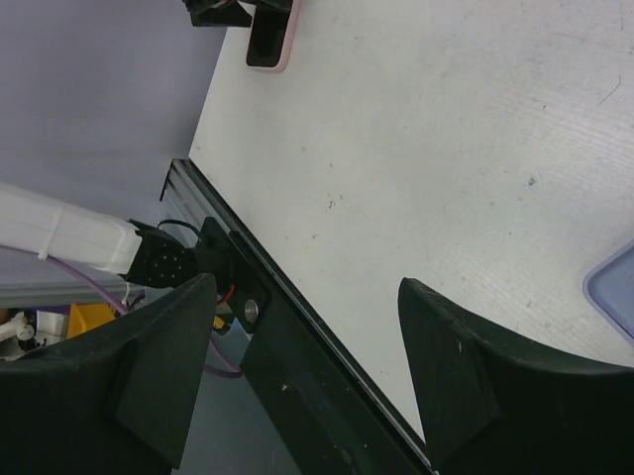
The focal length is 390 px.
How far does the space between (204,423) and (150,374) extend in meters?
0.59

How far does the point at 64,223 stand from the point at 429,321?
1.338ft

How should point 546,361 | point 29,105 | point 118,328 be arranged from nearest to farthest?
point 546,361 < point 118,328 < point 29,105

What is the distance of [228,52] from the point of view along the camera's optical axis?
0.60 meters

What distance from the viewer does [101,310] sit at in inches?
37.02

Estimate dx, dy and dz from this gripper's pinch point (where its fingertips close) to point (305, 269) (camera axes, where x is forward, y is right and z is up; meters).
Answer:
(0.297, -0.008, -0.020)

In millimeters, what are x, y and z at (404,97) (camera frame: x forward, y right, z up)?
(355, 82, 127)

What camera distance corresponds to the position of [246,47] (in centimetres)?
56.4

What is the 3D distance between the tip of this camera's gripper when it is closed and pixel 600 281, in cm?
20.0

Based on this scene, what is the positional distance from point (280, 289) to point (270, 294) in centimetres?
1.7

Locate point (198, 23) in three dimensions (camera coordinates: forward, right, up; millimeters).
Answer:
(491, -148, 271)

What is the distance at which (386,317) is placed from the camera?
1.177 ft

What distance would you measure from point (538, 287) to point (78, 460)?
0.28 m

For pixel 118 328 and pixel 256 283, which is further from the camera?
pixel 256 283

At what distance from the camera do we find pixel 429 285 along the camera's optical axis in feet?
1.08

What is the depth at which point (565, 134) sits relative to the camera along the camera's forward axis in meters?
0.26

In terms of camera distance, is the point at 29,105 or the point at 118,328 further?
the point at 29,105

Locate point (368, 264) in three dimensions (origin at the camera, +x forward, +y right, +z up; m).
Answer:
(0.379, 0.051, -0.028)

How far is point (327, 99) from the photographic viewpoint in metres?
0.43

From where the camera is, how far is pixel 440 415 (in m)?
0.10

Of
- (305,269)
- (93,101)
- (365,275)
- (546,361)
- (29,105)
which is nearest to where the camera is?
(546,361)

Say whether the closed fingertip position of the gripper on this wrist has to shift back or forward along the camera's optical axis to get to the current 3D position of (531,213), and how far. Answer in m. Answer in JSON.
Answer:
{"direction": "forward", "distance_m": 0.122}

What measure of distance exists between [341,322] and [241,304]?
0.18 m

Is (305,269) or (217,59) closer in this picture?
(305,269)

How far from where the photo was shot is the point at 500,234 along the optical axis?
0.938 feet

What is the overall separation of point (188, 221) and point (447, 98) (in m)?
0.48

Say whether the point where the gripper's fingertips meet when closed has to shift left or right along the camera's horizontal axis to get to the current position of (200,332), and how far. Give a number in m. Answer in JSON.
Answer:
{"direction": "left", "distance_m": 0.035}
